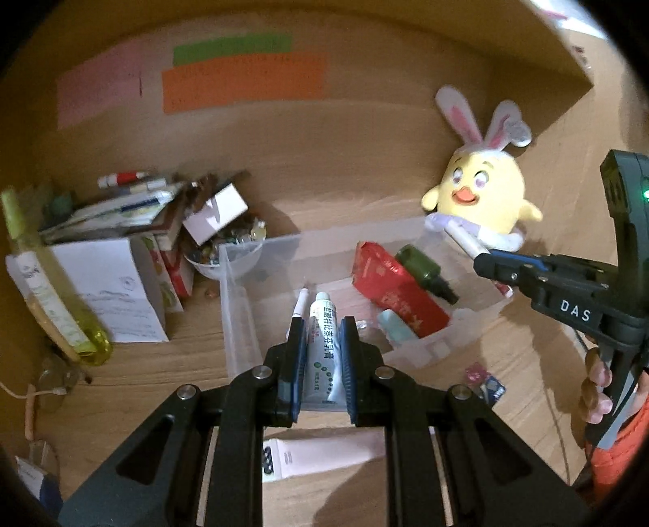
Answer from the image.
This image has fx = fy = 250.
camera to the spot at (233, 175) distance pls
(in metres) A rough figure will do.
Around 0.30 metres.
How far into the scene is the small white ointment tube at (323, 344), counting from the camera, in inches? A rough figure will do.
4 inches, roughly.
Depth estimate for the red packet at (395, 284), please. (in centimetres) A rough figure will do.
The camera is 25 centimetres from the red packet at (395, 284).
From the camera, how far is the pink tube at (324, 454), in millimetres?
The depth is 144 millimetres.
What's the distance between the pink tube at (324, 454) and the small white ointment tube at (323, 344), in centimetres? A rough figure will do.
11 centimetres
